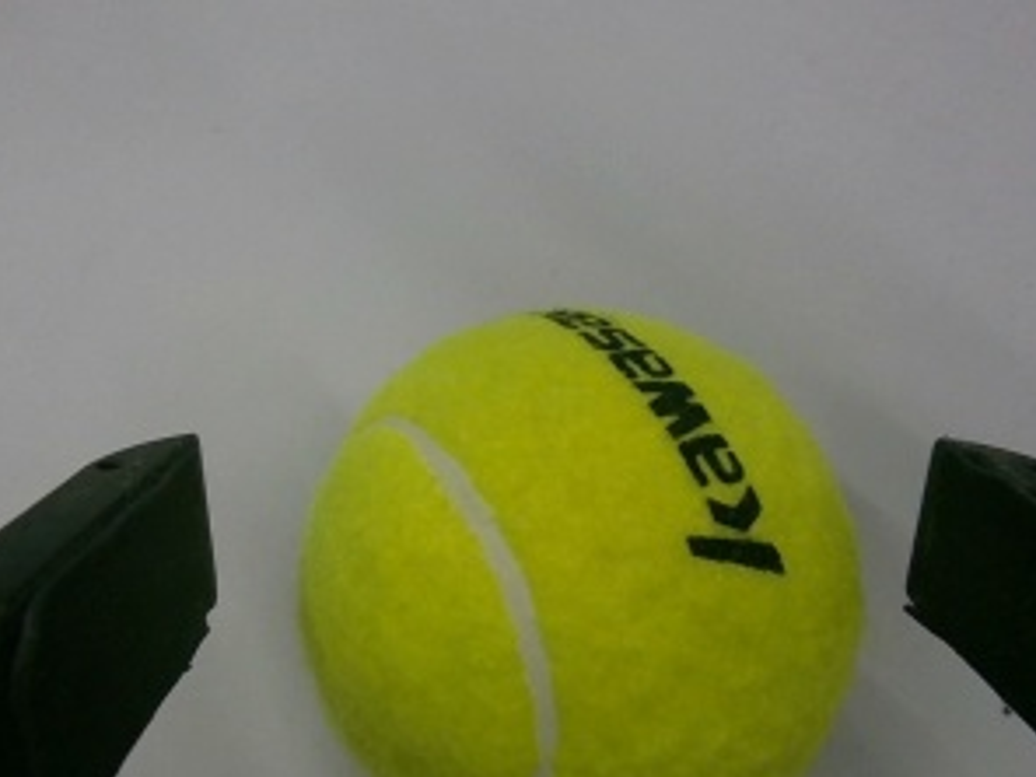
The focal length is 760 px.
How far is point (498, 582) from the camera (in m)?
0.069
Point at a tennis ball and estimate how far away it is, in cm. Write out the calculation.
Location: (582, 600)
Edges: (302, 574), (855, 574)
Size in the image = 855 - 302 = 553 px
Actual size ≈ 5.3 cm
Distance from the camera = focal length × actual size / size in the image = 760 × 5.3 / 553 = 7.3 cm
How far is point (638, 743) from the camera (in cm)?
7.0
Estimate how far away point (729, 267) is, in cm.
14.5
